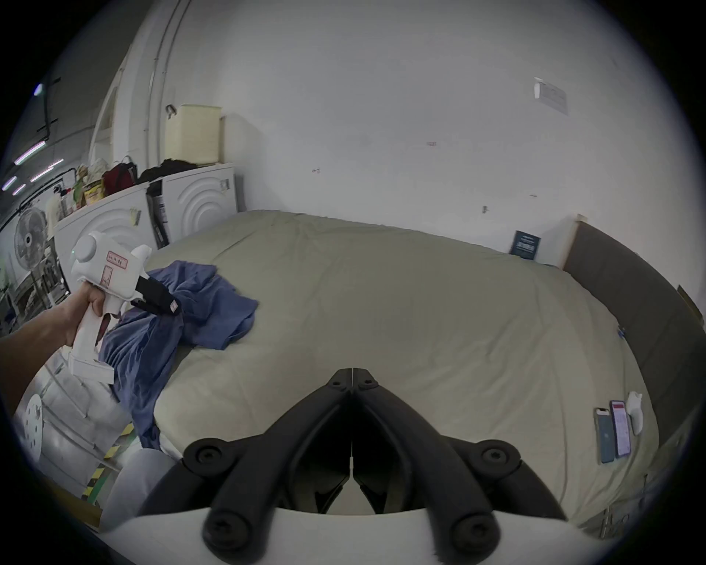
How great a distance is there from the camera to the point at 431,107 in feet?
2.49

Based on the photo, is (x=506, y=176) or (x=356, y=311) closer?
(x=356, y=311)

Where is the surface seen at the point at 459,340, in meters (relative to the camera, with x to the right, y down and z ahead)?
(0.221, 0.119, 0.387)

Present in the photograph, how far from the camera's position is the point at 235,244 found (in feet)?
2.44

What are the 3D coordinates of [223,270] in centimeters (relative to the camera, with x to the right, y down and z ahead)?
(-40.2, -3.8, 56.6)

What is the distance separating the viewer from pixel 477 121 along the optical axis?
0.71 m

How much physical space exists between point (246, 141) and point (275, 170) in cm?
37.1

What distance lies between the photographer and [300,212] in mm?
1300

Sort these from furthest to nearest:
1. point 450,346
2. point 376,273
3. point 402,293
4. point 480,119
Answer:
point 480,119 > point 376,273 > point 402,293 > point 450,346

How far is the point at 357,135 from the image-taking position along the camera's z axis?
0.96 metres

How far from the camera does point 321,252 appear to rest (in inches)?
27.76

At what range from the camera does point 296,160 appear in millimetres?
1133

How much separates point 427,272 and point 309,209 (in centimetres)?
93.5

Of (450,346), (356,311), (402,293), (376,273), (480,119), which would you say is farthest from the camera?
(480,119)

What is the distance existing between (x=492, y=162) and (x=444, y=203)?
0.36 meters

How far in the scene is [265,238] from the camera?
0.81 meters

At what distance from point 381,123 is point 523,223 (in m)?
0.95

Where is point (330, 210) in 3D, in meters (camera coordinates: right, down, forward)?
(-0.140, -0.443, 1.226)

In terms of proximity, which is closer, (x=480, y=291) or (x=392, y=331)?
(x=392, y=331)

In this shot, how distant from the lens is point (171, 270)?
0.53m

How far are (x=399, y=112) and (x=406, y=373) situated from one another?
45.67 inches

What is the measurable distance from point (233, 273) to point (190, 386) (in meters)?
0.37

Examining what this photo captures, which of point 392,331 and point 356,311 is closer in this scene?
point 392,331
